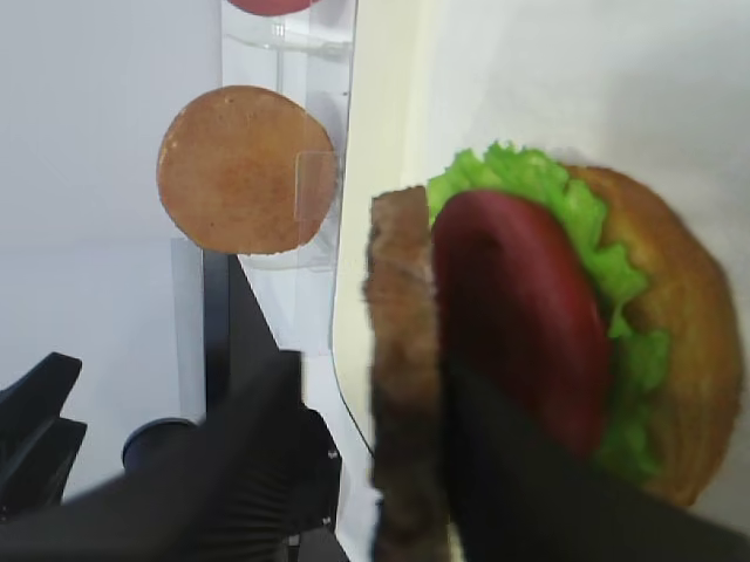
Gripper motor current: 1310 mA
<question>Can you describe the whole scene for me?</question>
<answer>Dark, blurry gripper fingers hold a brown patty-like piece edge-on in front of the camera. Behind it are a brown bun, green lettuce and a red slice that looks like tomato. A round brown disc sits in a clear holder off to the upper left, and the surfaces around are pale.</answer>
<question>How far to the side of the end effector does the tomato slice near column 522, row 317 lie? Tell me briefly.</question>
<answer>Probably 3.4 centimetres to the right.</answer>
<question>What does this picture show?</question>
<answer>It shows a close view of a gripper holding a brown patty-like piece beside a partly built burger.</answer>
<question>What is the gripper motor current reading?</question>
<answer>The gripper motor current is 1310 mA.</answer>
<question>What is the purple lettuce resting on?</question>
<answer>The lettuce is green, not purple, and it is resting on a brown bun.</answer>
